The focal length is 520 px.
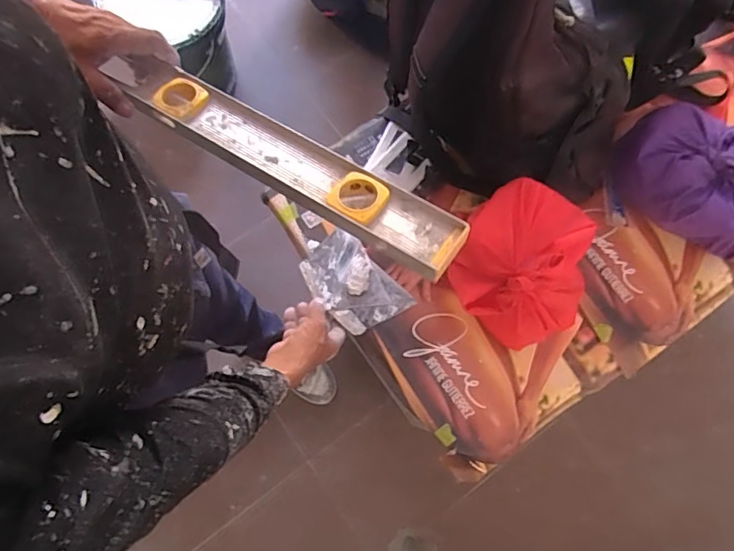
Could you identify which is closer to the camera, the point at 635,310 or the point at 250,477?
the point at 635,310

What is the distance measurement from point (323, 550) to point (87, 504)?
3.966ft

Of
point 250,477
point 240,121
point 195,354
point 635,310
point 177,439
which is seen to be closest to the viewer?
point 177,439

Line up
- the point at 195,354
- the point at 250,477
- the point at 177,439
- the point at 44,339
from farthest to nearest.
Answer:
the point at 250,477 → the point at 195,354 → the point at 177,439 → the point at 44,339

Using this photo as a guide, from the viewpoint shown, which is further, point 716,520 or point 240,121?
point 716,520

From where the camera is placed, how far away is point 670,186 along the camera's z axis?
73.1 cm

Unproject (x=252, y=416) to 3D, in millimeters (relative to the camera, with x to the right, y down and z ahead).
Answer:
(-113, 139, 512)

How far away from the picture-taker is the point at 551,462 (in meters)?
1.440

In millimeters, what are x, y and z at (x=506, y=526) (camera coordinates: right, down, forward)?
(366, 658, 1361)

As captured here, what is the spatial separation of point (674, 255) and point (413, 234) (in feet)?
1.908

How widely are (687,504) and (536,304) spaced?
4.090 feet

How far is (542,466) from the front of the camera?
1432mm

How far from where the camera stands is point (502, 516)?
4.495ft

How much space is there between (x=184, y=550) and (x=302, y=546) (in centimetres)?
30.9

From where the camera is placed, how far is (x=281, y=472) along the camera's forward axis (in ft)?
4.600

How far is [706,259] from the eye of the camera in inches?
32.07

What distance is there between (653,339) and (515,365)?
22.0cm

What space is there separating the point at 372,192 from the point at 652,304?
1.842 ft

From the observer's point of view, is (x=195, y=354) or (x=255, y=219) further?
(x=255, y=219)

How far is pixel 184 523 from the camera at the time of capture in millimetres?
1378

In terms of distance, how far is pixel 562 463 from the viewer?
144.5 centimetres

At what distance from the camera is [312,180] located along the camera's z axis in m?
0.478

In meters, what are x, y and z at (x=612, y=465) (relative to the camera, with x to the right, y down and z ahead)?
(0.699, 0.540, 1.473)
